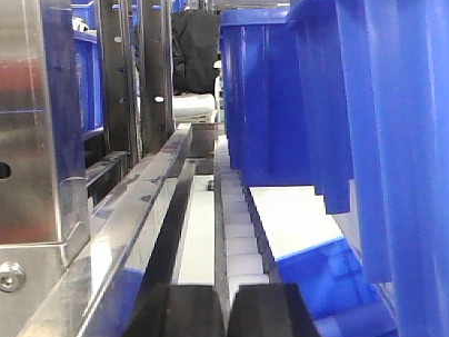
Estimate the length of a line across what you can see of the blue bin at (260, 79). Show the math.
Physical size ≈ 17.1 cm
Edge pixels: (252, 9), (272, 185)
Size in the image = √((272 − 252)² + (185 − 9)²) = 177 px
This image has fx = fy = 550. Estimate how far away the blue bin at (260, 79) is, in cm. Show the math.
Depth = focal length × physical size / size in the image = 550 × 17.1 / 177 = 53.1 cm
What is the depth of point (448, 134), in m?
0.172
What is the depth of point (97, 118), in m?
0.876
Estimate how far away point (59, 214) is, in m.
0.249
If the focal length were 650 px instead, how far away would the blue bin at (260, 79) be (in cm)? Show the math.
Depth = focal length × physical size / size in the image = 650 × 17.1 / 177 = 62.8 cm
